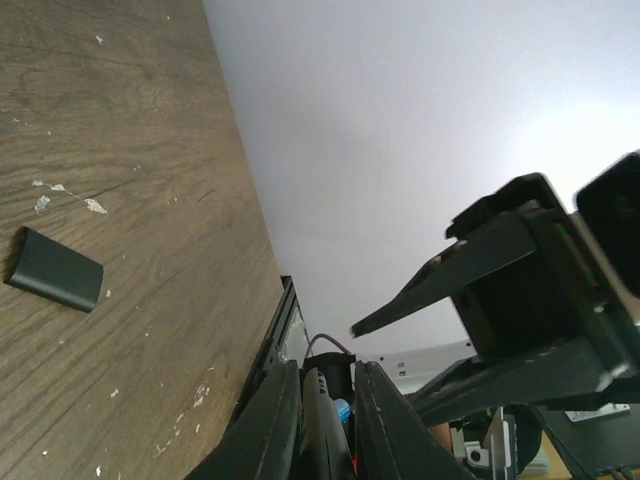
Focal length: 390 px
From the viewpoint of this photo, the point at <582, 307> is 15 cm away.
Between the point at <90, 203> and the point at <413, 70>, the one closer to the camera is the point at <90, 203>.
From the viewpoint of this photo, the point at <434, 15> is 66 cm away.
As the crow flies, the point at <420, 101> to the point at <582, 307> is 63 cm.
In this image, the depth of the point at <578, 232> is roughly 17 cm.
